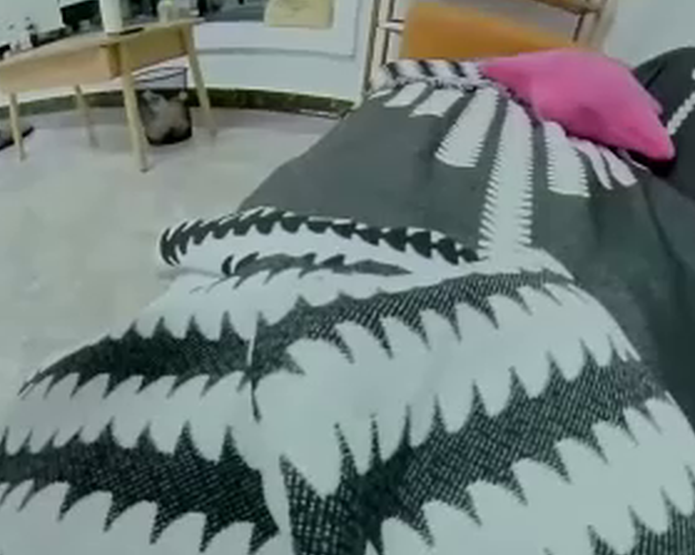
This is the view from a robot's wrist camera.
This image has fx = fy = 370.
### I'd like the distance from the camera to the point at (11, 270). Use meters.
Roughly 0.817 meters.

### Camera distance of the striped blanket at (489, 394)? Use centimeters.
12.2 centimeters, roughly.

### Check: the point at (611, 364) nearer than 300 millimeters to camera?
Yep.

